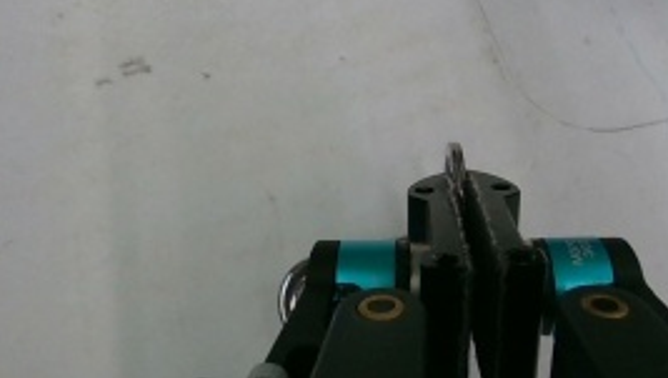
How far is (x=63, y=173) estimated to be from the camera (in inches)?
6.12

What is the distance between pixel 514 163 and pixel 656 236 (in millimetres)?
40

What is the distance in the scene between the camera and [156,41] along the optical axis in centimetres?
16.6

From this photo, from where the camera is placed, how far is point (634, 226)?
0.424ft

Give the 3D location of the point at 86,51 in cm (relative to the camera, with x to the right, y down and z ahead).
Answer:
(-7.1, -4.0, 16.8)

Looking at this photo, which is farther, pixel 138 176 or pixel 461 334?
pixel 138 176

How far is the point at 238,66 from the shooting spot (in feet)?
0.523

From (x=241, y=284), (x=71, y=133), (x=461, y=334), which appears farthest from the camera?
(x=71, y=133)

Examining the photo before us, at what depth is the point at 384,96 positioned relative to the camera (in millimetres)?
150

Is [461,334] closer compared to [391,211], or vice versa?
[461,334]

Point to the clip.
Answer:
(454, 166)

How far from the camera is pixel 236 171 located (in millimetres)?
149

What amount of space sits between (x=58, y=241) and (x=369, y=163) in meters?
0.082

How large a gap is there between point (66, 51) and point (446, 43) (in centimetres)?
11.0

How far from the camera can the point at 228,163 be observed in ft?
0.492

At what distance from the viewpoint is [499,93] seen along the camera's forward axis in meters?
0.146

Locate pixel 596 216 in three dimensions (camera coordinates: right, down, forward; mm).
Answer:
(67, 7, 131)

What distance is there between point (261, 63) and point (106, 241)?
0.206 feet
